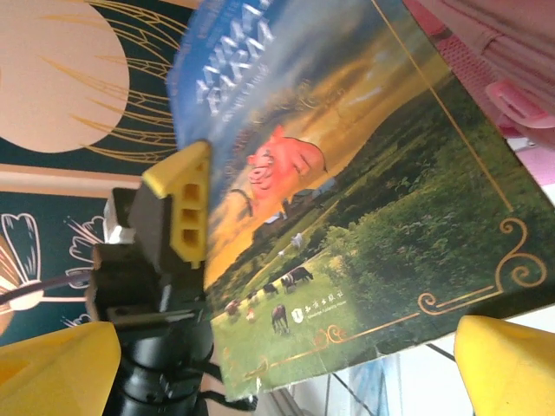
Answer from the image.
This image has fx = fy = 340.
### I want to point straight at the cover at [364, 199]. In my camera view, up or down?
a. up
b. down
a.

### From the camera, how far is the bag at [499, 39]?
a. 16.1 cm
b. 8.2 cm
a.

### Need the vertical delta between the gripper's pointing axis and the bag at [499, 39] in gripper coordinates.
a. down 7.4 cm
b. up 7.4 cm
b.

### What is the projected distance from the fingertips to the cover at [364, 199] along the approach direction?
a. 3.6 cm
b. 1.8 cm
c. 0.9 cm
d. 7.2 cm
a.

### Sideways adjustment for the cover at [364, 199]?
a. right 2.7 cm
b. left 2.7 cm
a.

